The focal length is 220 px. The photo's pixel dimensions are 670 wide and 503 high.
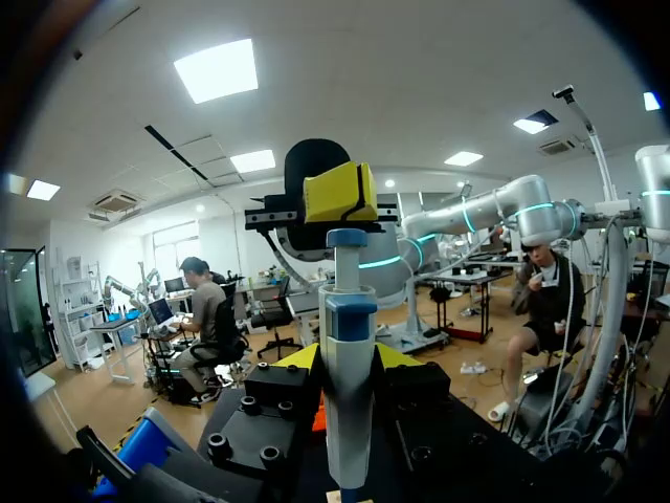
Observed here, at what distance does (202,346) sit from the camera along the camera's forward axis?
1.45 metres

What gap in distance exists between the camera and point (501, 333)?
80.42 inches

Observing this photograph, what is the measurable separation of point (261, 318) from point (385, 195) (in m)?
4.43

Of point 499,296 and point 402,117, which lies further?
point 499,296

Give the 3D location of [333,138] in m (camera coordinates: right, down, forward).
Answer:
(-0.165, -1.642, 2.627)

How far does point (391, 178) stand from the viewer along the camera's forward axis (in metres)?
4.43

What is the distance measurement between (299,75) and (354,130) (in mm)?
1248

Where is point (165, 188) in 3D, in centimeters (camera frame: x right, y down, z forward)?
(-288.0, -119.2, 254.0)

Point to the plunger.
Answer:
[345, 239]

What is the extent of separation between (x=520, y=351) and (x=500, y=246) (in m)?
2.98

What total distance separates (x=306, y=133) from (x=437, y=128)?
5.746 ft

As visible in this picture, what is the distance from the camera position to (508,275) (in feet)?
6.92

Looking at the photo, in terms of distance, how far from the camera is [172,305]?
12.815 ft

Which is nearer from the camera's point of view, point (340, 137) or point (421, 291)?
point (340, 137)

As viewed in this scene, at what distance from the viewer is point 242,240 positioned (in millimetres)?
4860

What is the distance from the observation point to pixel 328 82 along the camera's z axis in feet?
4.82

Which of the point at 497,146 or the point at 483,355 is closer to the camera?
the point at 483,355

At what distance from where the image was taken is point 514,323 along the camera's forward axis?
2.20m
